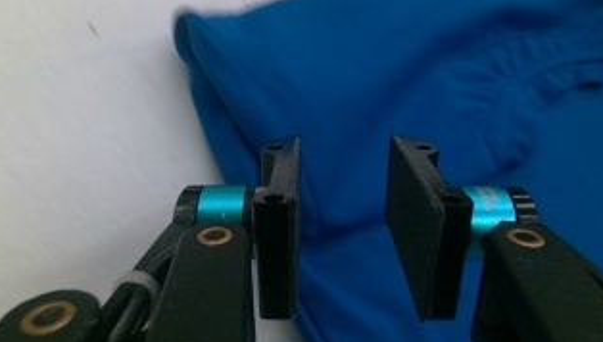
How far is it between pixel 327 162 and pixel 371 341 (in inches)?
2.32

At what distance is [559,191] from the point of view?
0.188 metres

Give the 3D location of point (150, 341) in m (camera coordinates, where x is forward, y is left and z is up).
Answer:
(0.051, 0.018, -0.021)

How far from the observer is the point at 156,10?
16.8 cm

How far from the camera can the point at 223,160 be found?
13.5cm

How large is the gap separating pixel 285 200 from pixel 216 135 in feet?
0.232

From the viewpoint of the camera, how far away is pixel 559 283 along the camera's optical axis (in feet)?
0.198

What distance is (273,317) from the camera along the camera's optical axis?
0.082 metres

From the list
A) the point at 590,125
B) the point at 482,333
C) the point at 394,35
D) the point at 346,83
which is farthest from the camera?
the point at 590,125

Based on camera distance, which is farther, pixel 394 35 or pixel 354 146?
pixel 394 35

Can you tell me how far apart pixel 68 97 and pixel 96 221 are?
4.6 cm

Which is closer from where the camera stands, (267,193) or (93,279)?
(267,193)

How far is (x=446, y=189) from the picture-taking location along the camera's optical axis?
0.262ft

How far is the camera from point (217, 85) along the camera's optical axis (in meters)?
0.137

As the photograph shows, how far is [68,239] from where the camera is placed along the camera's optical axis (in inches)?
4.59

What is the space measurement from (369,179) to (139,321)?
104 mm

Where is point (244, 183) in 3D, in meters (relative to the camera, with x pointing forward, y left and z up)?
(0.130, 0.017, -0.004)

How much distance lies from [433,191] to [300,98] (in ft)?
0.263

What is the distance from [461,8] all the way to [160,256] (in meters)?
0.211

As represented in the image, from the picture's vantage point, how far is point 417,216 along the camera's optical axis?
8.5 cm

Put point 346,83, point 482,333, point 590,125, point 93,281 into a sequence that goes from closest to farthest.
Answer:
point 482,333, point 93,281, point 346,83, point 590,125

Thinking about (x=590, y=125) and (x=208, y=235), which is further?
(x=590, y=125)

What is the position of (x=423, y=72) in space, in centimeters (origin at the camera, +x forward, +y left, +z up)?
(19.5, -5.7, 4.7)
